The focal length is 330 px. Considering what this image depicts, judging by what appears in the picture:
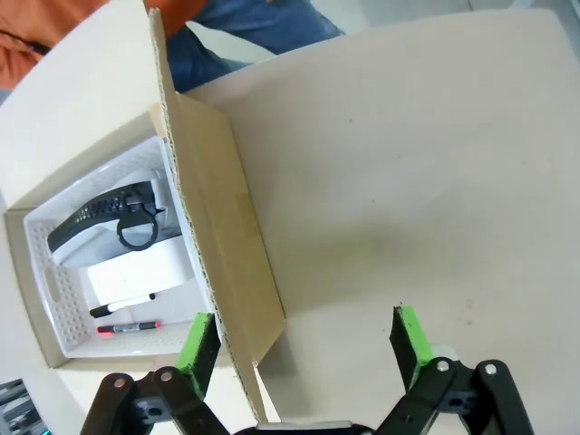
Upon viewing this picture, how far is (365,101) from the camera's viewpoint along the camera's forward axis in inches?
11.55

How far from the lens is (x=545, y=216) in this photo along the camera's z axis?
24.9cm

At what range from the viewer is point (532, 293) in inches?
10.04

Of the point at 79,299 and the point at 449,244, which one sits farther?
the point at 79,299

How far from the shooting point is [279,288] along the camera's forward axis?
32.2cm

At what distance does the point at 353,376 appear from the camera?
30.2cm

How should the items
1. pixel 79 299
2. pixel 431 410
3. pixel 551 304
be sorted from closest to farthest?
pixel 431 410
pixel 551 304
pixel 79 299

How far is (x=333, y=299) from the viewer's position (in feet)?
1.007

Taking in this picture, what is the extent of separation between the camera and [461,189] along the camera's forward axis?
27.3 centimetres

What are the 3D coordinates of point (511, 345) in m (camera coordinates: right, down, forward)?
(0.226, 0.118, 0.261)

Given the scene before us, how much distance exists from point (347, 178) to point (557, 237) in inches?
8.80

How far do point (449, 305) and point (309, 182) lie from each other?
17.7cm

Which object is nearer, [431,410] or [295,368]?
[431,410]

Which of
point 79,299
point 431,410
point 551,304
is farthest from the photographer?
point 79,299

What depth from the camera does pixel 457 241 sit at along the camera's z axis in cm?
27.6

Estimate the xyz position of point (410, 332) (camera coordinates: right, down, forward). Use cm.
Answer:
(4.7, 3.9, 11.3)

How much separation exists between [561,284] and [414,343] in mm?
270

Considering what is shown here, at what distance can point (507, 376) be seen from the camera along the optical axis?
7.7 centimetres

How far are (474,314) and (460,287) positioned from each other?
0.102ft

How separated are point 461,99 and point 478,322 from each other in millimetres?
214

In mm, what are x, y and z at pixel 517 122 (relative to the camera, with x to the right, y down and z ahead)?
(225, -102, 253)

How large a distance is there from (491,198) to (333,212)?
0.498ft

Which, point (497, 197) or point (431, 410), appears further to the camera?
point (497, 197)
